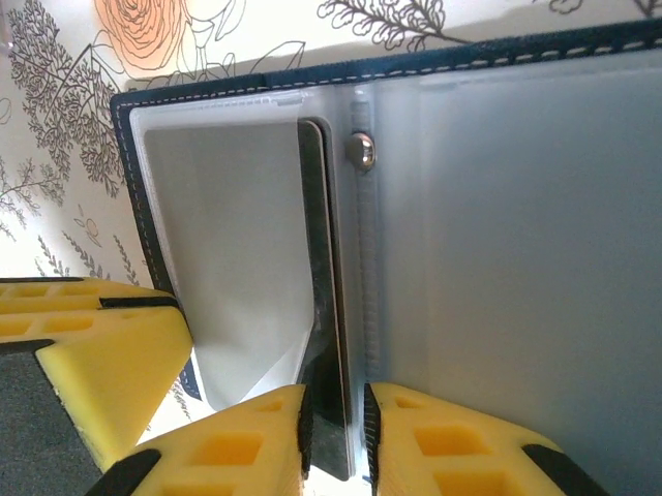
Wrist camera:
Query: The distance from the gripper fingertips to the dark leaf at (329, 310) is what?
A. 26 mm
B. 15 mm
Result: A
